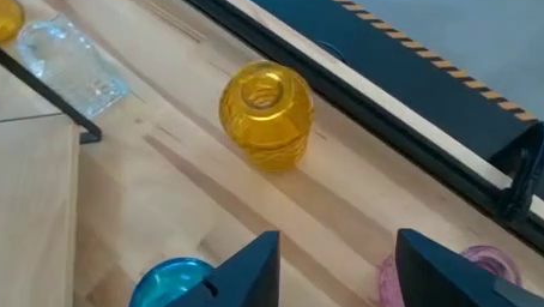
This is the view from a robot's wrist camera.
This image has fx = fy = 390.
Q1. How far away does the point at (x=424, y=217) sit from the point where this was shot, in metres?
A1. Around 0.333 m.

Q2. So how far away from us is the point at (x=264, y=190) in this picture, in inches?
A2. Maybe 14.1 in.

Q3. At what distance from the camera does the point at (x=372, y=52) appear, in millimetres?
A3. I'd estimate 1317 mm.

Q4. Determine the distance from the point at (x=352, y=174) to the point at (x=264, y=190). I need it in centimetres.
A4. About 8.2 cm apart.

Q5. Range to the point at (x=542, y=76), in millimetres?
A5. Approximately 1276 mm.

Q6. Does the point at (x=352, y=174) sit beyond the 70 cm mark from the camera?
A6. no

